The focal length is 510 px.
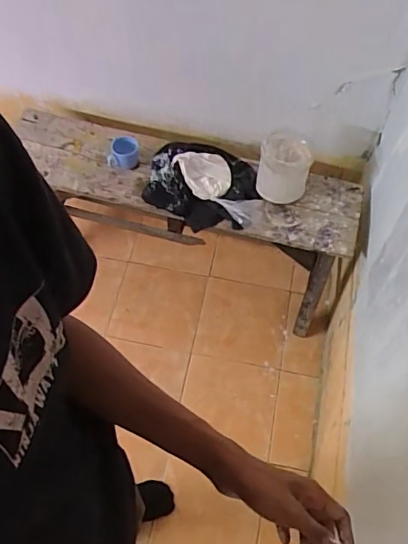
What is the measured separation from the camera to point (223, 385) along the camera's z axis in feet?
5.504

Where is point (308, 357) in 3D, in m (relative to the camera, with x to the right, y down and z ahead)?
(0.354, 0.288, 1.715)

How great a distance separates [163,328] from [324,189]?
2.323ft

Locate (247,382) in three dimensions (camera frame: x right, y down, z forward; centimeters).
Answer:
(14.5, 36.4, 167.8)

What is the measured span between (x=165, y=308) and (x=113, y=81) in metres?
0.820

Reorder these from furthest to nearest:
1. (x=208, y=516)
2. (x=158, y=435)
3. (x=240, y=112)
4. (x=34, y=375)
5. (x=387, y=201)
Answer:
(x=240, y=112)
(x=208, y=516)
(x=387, y=201)
(x=158, y=435)
(x=34, y=375)

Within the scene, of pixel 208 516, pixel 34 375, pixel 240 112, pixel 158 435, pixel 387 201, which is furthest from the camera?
pixel 240 112

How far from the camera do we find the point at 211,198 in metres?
1.405

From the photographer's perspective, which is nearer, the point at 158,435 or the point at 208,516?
the point at 158,435

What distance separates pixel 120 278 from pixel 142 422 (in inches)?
52.86

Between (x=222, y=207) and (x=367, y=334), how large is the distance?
506 mm

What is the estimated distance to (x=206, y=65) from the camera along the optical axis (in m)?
1.573

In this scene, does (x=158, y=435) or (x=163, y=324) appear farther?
(x=163, y=324)

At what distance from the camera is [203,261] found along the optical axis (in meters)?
1.895

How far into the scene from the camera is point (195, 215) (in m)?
1.426

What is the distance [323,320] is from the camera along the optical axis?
1.744 m

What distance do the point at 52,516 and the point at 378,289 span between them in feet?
2.890

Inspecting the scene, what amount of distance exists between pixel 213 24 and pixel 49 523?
129.0cm

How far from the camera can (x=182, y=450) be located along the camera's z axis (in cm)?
52.8

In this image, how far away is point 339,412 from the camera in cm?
139.3

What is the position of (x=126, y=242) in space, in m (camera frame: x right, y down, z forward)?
(-0.292, -0.111, 1.916)

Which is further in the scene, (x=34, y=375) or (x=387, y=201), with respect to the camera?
(x=387, y=201)

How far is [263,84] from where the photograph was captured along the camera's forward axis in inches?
59.60
